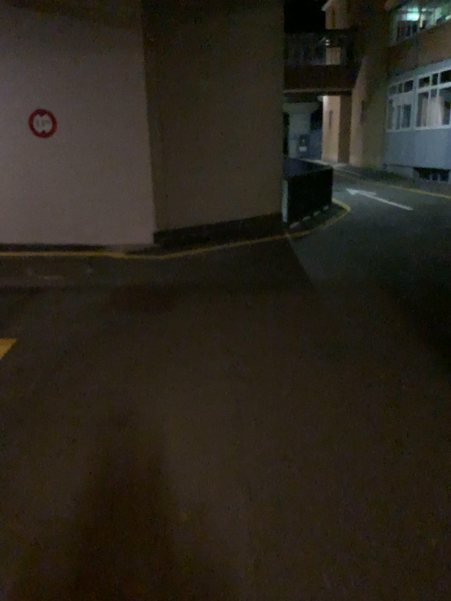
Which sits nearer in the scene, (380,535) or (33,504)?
(380,535)

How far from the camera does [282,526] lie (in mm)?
2047

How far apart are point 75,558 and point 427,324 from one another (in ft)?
10.9

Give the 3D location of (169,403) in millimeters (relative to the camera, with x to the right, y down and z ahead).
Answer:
(-333, 661, 3039)

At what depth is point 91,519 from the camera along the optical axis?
2.09 meters

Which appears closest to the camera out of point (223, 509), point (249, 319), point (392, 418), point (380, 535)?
point (380, 535)

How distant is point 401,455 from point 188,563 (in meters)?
1.19

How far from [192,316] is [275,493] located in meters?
2.49

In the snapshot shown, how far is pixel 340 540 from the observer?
1.97 meters

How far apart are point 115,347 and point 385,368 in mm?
1994

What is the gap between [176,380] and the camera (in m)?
3.36

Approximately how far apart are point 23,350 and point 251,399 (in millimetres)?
1874

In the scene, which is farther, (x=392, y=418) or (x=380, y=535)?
(x=392, y=418)

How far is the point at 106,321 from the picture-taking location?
14.6 ft

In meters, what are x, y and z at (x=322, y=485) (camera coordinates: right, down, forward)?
(0.44, 0.87, 2.28)

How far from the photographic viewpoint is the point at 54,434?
272 cm

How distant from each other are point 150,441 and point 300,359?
1397 millimetres

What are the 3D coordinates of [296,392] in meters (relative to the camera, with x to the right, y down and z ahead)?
(0.45, 0.61, 3.15)

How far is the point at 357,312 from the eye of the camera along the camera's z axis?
456 centimetres

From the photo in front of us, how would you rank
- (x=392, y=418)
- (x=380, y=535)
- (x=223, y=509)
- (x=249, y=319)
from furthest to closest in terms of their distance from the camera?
1. (x=249, y=319)
2. (x=392, y=418)
3. (x=223, y=509)
4. (x=380, y=535)

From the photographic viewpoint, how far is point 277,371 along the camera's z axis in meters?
3.46

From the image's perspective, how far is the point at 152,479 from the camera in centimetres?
234
